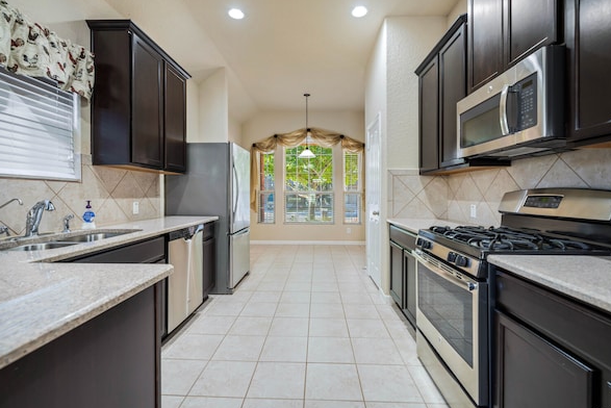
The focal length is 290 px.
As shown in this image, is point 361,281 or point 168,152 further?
point 361,281

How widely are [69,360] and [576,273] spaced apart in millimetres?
1449

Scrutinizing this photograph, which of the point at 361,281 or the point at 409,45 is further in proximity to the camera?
the point at 361,281

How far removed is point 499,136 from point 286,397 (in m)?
1.89

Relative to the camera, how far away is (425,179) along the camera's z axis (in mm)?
2992

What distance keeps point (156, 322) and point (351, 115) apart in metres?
6.35

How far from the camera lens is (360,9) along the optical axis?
2.95 m

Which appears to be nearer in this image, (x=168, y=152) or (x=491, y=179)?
(x=491, y=179)

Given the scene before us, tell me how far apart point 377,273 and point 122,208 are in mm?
2802

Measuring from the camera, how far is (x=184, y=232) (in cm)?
258

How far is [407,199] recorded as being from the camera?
9.80ft

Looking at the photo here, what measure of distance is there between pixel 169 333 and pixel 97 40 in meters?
2.40

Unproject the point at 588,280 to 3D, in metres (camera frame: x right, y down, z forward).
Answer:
(0.84, 0.23, 0.85)

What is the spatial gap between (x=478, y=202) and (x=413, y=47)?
5.89ft

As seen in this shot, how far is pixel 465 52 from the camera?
6.69 feet

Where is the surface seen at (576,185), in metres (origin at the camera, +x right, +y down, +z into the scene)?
(1.39, -0.09, 1.47)

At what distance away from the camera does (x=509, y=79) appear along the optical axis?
57.3 inches

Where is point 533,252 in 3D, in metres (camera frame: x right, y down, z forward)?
(0.95, 0.20, 1.20)

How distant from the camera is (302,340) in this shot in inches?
90.5

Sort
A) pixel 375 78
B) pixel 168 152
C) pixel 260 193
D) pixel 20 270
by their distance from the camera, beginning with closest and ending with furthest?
pixel 20 270 → pixel 168 152 → pixel 375 78 → pixel 260 193

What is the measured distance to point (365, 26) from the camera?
3242 millimetres

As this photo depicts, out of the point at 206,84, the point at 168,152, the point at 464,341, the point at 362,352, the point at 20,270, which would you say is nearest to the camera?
the point at 20,270

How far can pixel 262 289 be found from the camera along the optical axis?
3.53m
